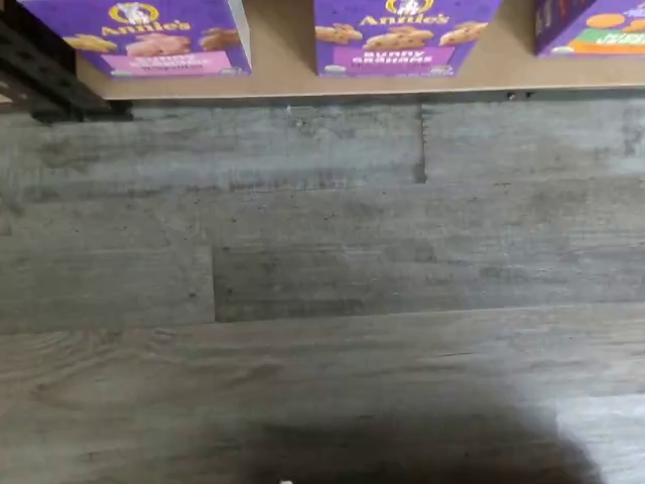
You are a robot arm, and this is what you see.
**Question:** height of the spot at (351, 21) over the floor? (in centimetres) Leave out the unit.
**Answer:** 21.0

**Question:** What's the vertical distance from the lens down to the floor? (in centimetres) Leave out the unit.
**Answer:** 66.9

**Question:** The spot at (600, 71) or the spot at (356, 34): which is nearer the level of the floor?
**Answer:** spot at (600, 71)

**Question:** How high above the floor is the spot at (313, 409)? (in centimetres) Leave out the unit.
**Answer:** 0.0

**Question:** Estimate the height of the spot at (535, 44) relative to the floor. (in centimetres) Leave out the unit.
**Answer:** 7.5

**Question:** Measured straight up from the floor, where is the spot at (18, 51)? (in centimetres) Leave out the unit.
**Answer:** 21.0

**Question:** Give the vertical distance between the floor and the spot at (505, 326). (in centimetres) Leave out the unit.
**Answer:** 0.0

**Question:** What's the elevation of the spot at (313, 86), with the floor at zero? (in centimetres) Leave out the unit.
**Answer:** 6.9

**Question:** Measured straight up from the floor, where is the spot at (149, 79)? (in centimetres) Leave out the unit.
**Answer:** 7.6

